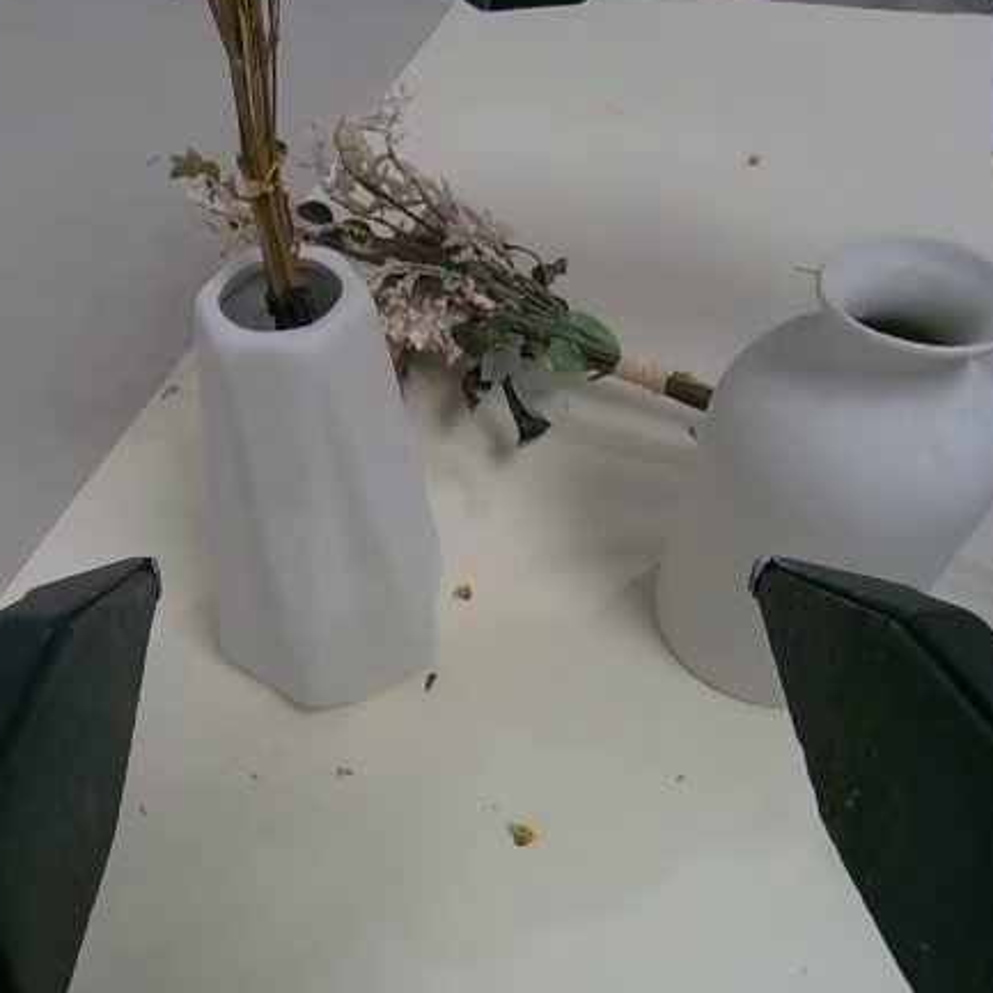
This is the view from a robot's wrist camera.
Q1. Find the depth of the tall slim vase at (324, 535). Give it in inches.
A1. 9

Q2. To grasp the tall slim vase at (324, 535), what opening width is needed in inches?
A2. 2

